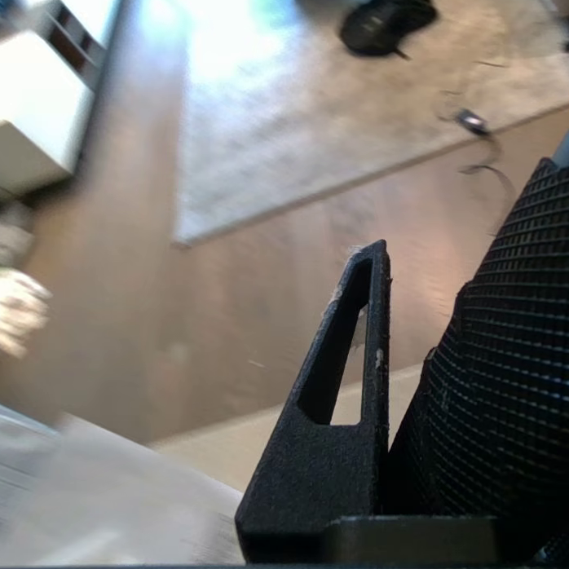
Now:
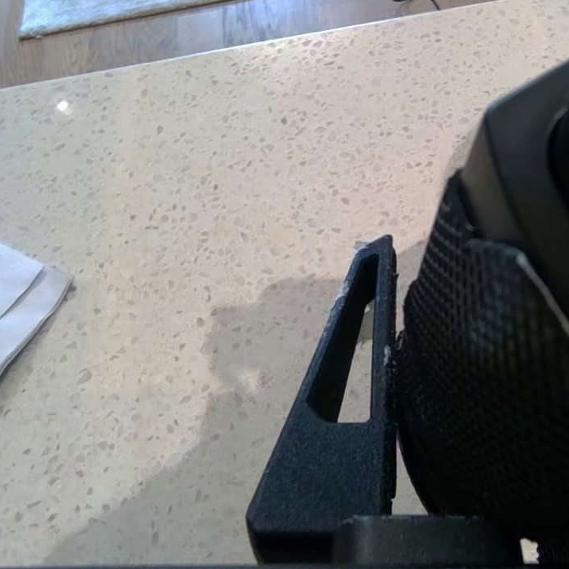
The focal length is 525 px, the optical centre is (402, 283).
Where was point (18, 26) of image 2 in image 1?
[172, 236]
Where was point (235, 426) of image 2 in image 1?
out of view
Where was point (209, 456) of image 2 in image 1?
out of view
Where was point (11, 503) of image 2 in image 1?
out of view
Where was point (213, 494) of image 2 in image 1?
out of view
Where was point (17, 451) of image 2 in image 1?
out of view
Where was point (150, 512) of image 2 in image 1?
out of view
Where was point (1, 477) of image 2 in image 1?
out of view
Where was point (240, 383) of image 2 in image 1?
out of view
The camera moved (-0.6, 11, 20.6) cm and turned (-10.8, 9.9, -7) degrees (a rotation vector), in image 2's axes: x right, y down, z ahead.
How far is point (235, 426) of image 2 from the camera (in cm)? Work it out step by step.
In image 1: out of view, so can't triangulate
Depth by eye ≈ 21.2 cm
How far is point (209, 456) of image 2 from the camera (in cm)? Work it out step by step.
In image 1: out of view, so can't triangulate
Depth by eye ≈ 20.8 cm
